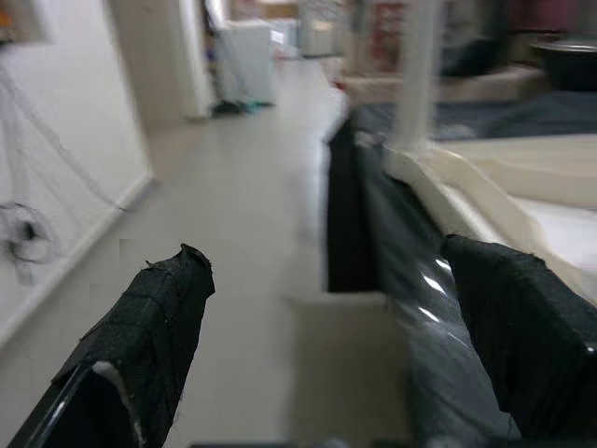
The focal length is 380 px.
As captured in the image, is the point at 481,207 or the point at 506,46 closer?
the point at 481,207

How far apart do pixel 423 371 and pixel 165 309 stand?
202mm

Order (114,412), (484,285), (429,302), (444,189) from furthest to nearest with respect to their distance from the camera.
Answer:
(444,189) > (429,302) > (484,285) > (114,412)

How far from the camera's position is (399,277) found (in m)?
0.31

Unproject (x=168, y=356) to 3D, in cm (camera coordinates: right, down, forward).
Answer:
(-2.7, 2.6, 7.5)

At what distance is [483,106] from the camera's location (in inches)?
30.40

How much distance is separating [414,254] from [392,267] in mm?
24

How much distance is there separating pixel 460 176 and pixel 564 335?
1.164ft

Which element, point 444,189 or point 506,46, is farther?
point 506,46

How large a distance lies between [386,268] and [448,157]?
0.504 feet

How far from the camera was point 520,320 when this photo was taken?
72 millimetres

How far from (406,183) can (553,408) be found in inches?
14.73

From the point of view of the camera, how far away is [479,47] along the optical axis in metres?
0.96

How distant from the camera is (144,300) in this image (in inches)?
2.91

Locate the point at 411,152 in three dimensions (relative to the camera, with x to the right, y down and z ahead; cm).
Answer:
(11.9, -7.7, 41.3)

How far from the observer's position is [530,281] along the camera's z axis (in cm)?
7.2

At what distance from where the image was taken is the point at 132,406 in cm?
6.3

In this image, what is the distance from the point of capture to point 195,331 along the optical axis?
0.298 ft

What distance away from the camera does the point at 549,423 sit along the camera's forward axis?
0.07 metres

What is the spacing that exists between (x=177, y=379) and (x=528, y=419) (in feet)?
0.23

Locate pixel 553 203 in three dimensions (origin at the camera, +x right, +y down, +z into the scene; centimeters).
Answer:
(25.0, -2.1, 37.7)

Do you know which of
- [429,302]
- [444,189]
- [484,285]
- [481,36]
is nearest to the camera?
[484,285]

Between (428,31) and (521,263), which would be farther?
(428,31)
